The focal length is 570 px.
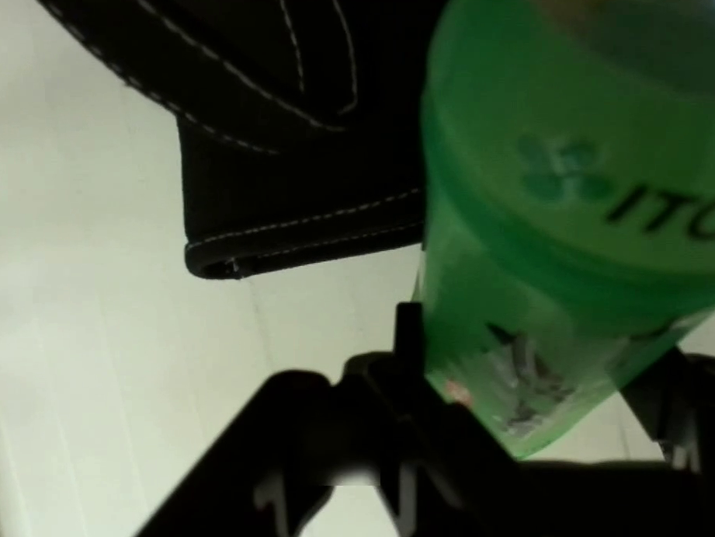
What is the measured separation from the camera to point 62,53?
1.649ft

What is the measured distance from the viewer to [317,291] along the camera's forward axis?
0.431 meters

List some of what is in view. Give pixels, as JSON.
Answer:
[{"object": "green plastic bottle", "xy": [645, 162]}]

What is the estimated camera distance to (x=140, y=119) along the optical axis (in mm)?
479

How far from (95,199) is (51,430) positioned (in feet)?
0.756

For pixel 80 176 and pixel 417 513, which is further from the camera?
pixel 80 176

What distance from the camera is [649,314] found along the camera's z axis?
79 millimetres

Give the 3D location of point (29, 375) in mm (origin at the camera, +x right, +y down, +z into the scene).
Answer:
(-308, 102, 570)

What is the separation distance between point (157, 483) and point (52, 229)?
0.244m

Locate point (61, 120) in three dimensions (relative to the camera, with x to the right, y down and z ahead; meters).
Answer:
(-0.251, -0.126, 0.513)

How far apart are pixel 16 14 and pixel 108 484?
0.422 metres

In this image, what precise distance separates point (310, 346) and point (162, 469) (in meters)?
0.196

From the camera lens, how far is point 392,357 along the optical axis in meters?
0.126

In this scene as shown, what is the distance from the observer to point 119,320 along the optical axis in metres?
0.517

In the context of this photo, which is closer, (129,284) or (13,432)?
(129,284)

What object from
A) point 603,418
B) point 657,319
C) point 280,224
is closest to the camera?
point 657,319

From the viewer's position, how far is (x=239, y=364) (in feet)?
1.545

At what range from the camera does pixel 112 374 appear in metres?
0.529
